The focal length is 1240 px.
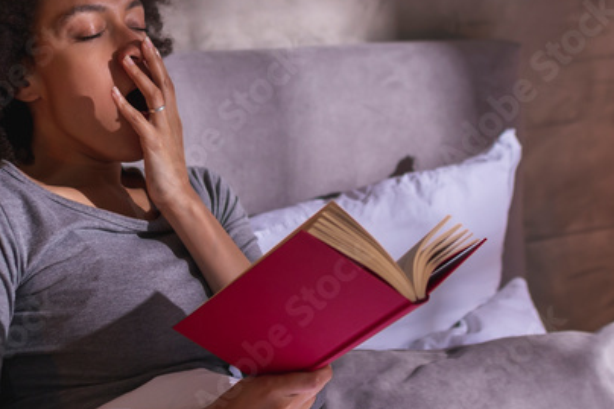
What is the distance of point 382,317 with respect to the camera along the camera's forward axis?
1.20 m

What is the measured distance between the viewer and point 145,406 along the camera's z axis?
1453mm

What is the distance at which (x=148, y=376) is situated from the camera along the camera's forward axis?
1572 millimetres

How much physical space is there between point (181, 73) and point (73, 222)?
1.51 feet

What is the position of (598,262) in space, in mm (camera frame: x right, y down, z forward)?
(649, 129, 2760)

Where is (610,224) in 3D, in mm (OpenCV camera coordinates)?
(681, 44, 2775)

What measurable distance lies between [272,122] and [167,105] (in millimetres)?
424

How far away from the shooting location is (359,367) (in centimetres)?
172

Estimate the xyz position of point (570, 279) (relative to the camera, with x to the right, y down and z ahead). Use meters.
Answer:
(0.58, 0.16, 2.71)

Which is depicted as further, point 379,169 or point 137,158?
point 379,169

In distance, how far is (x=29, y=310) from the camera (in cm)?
156

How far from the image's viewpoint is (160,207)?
1.68m

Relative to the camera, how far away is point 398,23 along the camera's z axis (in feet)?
7.97

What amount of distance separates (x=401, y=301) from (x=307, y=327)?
0.12 meters

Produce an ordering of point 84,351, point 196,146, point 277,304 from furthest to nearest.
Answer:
point 196,146, point 84,351, point 277,304

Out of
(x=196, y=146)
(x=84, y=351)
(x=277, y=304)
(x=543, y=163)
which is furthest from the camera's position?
(x=543, y=163)

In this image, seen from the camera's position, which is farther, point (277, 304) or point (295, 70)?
point (295, 70)

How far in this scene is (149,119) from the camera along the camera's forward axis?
171 cm

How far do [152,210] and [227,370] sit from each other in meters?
0.27

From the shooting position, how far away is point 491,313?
205 centimetres

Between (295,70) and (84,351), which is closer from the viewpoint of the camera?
(84,351)

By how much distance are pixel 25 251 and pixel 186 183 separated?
0.82 feet

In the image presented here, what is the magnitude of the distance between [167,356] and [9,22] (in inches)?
20.0
